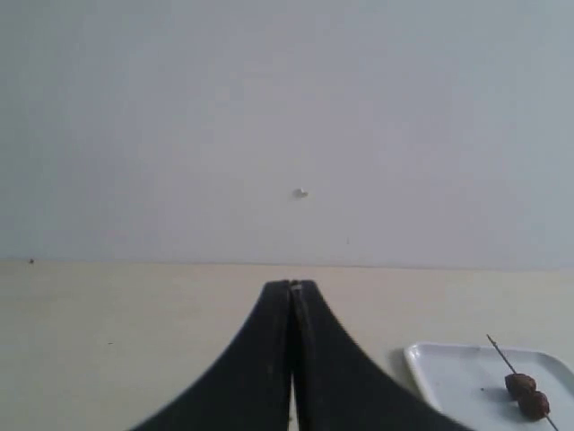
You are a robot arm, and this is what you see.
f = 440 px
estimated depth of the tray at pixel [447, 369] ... 19.7 inches
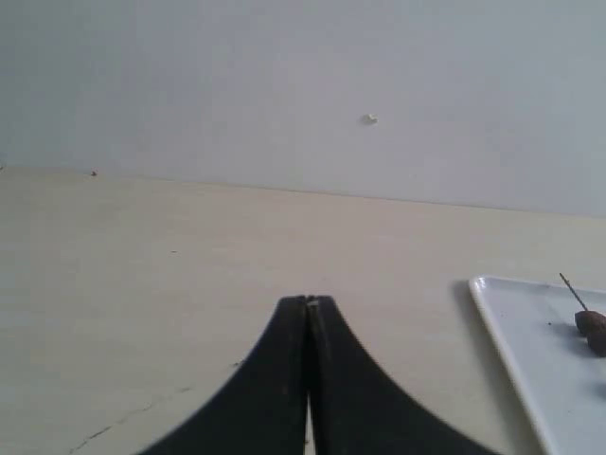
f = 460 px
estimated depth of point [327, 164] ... 27.6 inches
